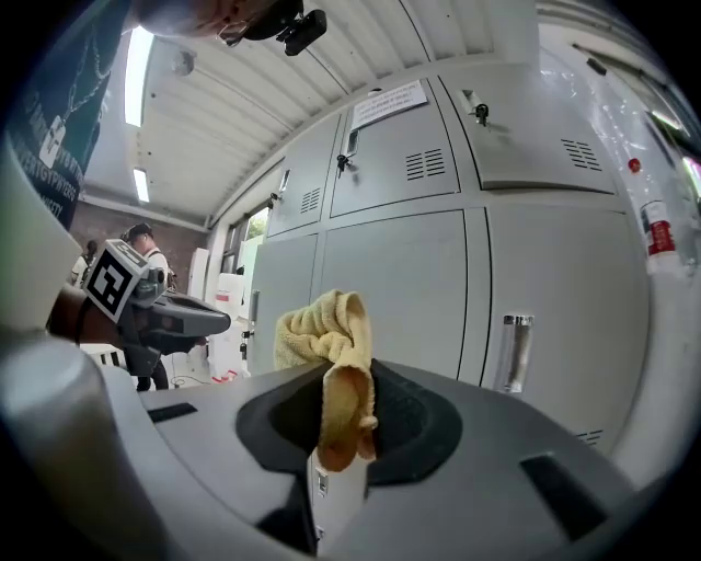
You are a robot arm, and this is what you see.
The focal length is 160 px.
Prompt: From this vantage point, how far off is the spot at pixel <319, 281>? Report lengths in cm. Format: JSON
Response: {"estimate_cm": 34.5}

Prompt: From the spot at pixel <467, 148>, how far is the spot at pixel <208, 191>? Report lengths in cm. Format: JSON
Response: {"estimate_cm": 400.4}

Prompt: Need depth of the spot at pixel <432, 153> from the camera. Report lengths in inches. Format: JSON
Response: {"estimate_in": 9.5}

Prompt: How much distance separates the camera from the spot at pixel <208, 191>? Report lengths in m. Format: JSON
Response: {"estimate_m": 2.393}

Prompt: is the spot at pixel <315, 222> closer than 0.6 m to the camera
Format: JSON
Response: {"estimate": true}

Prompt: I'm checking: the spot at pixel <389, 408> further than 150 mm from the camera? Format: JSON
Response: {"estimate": false}

